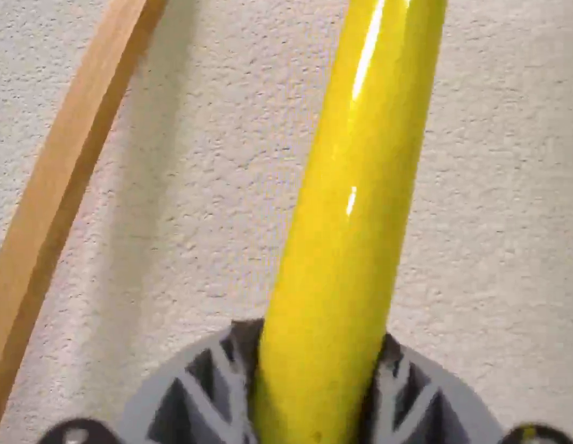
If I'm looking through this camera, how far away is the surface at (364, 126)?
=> about 4.4 inches
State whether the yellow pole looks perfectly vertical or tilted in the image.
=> The yellow pole is tilted, with its top leaning to the right.
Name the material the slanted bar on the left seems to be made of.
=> Wood
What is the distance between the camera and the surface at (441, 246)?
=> about 10.2 inches
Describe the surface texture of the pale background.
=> Bumpy and rough
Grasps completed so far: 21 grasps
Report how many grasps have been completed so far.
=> 21 grasps
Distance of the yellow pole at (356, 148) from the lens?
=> about 4.4 inches
